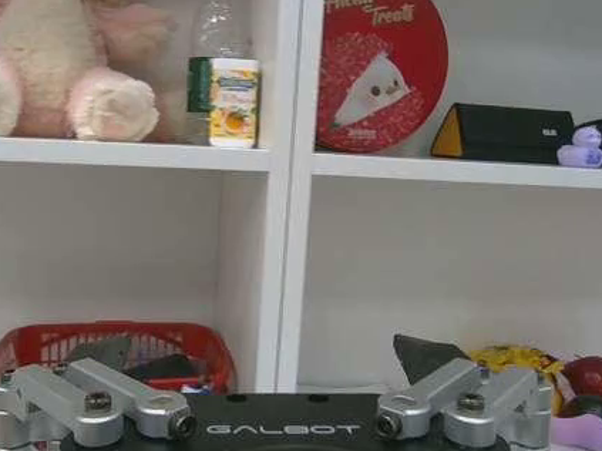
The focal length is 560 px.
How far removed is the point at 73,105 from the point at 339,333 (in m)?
0.478

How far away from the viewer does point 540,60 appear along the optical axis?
0.807 m

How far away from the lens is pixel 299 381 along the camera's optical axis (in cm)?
78.0

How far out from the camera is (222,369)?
583 mm

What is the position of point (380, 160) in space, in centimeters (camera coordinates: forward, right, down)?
(50.0, 6.8, -5.8)

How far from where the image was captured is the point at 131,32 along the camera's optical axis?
1.765 feet

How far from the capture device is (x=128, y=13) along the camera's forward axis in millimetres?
541

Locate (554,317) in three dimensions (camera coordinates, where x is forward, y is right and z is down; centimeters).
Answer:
(88.8, 37.9, 13.9)

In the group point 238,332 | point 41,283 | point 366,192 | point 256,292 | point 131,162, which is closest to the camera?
point 131,162

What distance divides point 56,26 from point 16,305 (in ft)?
1.119

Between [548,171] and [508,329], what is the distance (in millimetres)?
381

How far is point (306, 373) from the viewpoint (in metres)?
0.781

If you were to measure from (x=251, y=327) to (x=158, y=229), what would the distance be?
0.750 ft

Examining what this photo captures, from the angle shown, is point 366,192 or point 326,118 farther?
point 366,192

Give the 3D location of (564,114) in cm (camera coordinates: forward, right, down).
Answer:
(74.2, 33.1, -14.1)

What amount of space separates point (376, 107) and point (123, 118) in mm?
314

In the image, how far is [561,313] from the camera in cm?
89.1

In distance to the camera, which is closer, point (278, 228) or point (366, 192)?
point (278, 228)

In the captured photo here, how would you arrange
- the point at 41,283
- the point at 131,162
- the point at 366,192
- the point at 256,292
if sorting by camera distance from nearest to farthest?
the point at 131,162
the point at 256,292
the point at 41,283
the point at 366,192

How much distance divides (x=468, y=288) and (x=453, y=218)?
108 millimetres

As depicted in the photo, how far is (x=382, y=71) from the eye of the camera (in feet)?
2.157

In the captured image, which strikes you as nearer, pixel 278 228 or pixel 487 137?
pixel 278 228

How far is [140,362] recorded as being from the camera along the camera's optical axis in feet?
2.229
